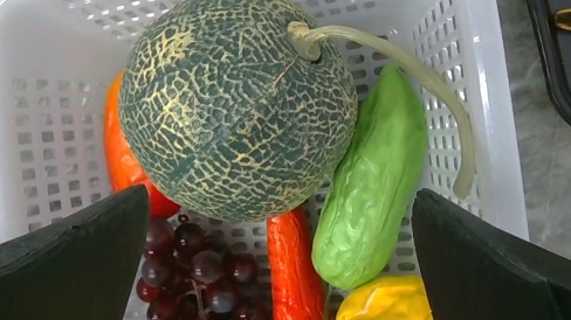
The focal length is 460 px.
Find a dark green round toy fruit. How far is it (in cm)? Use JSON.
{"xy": [239, 125], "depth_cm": 18.8}
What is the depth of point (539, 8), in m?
0.250
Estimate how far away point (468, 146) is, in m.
0.185
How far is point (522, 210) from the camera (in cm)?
17.6
